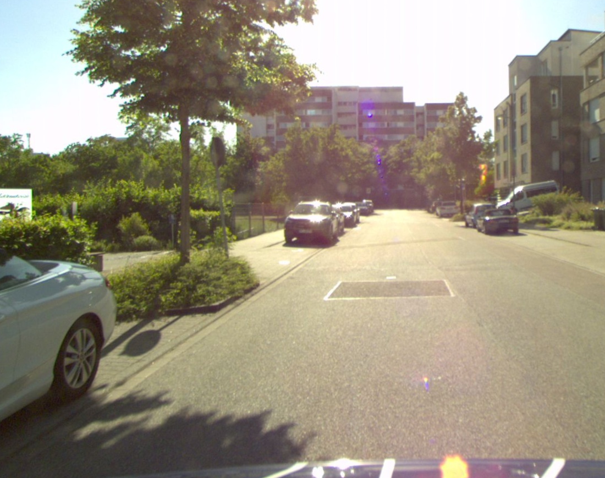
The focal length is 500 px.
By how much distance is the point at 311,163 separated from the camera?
149 feet

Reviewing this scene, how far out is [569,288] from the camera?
9.19 m

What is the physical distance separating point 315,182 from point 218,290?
124 ft

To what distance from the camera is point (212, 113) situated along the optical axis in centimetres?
812

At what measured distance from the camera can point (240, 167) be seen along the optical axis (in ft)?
233

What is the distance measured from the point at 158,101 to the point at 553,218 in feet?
101

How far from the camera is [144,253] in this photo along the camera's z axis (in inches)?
691

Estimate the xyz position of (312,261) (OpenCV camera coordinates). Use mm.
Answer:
(429, 629, 14965)

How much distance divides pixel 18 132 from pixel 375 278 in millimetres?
81313

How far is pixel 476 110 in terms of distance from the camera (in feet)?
125

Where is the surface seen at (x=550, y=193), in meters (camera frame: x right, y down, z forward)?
(20.13, -3.61, 37.50)

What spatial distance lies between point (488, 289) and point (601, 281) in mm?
2866

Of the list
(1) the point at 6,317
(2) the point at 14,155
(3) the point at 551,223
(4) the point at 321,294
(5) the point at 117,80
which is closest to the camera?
(1) the point at 6,317

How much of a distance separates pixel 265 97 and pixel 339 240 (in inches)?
604

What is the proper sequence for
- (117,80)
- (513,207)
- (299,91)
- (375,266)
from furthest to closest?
1. (513,207)
2. (375,266)
3. (299,91)
4. (117,80)

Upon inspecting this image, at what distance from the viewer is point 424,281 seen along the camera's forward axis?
10.7 m

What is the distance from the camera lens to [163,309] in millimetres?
7638

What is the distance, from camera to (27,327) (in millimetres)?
3956

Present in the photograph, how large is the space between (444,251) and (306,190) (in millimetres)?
30239

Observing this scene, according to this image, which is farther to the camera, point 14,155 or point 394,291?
point 14,155

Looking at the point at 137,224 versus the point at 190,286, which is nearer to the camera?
the point at 190,286

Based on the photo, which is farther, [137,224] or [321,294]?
[137,224]

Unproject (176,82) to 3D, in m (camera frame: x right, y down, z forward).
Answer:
(-1.82, -2.37, 7.89)
